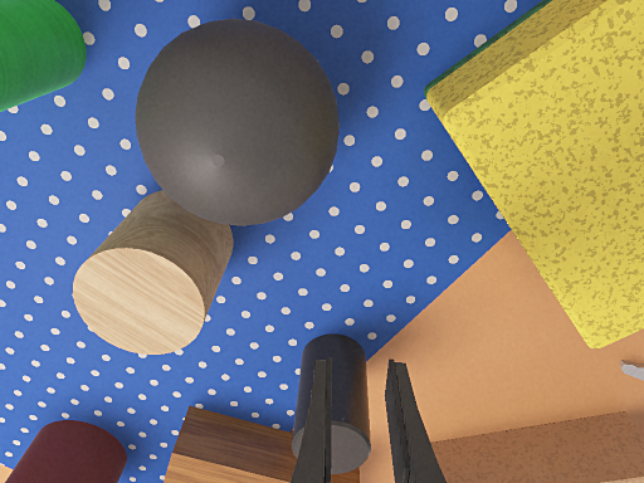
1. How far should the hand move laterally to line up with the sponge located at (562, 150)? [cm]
right by 5.3 centimetres
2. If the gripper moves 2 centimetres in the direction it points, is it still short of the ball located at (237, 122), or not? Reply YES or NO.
NO
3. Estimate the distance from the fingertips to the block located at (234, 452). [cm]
11.9 centimetres
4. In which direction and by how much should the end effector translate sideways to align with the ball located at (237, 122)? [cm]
left by 3.0 centimetres
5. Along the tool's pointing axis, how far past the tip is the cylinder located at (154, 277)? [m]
0.021 metres
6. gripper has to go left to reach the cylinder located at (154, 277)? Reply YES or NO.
YES
